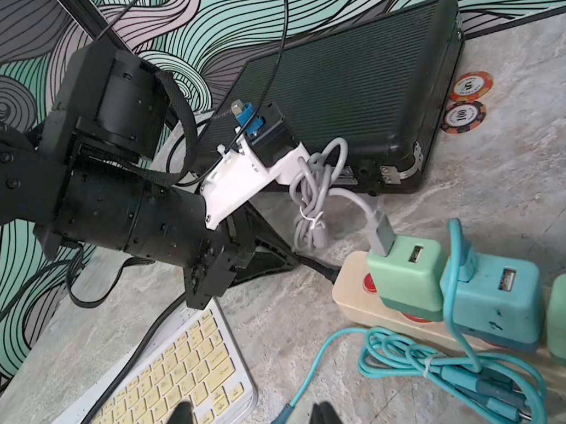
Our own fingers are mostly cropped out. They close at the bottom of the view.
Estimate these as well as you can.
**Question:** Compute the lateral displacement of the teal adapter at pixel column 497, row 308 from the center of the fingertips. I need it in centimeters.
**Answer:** 12.2 cm to the right

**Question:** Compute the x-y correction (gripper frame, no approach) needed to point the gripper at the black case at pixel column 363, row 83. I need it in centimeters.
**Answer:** 11.5 cm to the right / 3.0 cm up

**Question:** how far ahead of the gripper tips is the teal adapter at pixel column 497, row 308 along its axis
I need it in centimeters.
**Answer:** around 8.1 cm

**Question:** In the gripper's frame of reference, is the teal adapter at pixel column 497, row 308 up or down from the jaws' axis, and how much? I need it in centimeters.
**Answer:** 3.2 cm down

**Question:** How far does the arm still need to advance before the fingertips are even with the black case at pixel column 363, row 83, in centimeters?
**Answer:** around 32.7 cm

